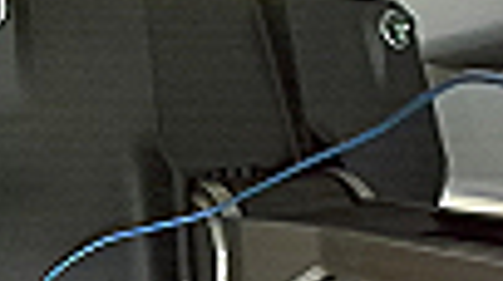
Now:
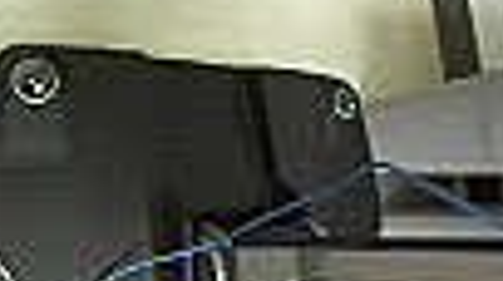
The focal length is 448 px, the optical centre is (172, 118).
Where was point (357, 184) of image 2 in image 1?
[411, 125]
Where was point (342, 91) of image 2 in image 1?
[392, 12]
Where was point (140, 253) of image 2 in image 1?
[121, 223]
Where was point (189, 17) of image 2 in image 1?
out of view
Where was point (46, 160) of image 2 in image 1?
out of view
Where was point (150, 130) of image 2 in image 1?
[133, 66]
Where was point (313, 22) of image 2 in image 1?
out of view
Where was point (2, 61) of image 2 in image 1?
out of view
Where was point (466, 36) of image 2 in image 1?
out of view
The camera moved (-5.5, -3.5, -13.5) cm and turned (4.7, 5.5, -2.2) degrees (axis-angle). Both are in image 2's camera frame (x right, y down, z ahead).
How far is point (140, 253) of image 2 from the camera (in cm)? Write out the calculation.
Match in image 1: (121, 223)
Lens distortion: small
Corrected for the turn = (121, 223) rotated by (-4.7, -5.5, 2.2) degrees = (70, 262)
Disparity in x = 70 - 140 = -70 px
Pixels from centre = 70 - 172 = -102 px
Depth = (focal length * move right - pixels from centre * move ahead) / disparity = (448 * (-5.5) - (-102) * (-13.5)) / (-70) = (-2464 - 1377) / (-70) = -3841 / (-70) = 54.9 cm
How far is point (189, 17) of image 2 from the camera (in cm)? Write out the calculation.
Match in image 1: out of view, so can't triangulate
Estimated depth: about 103.0 cm
